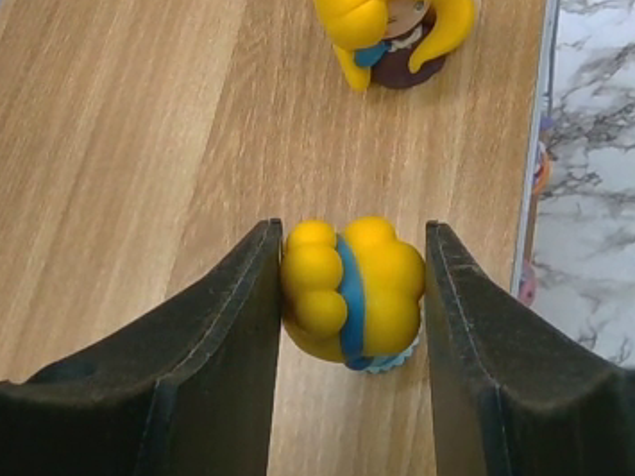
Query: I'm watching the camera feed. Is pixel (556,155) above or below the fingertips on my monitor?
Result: Above.
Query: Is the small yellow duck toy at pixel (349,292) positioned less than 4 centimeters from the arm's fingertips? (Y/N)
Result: Y.
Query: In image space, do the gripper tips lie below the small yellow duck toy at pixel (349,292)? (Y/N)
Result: N.
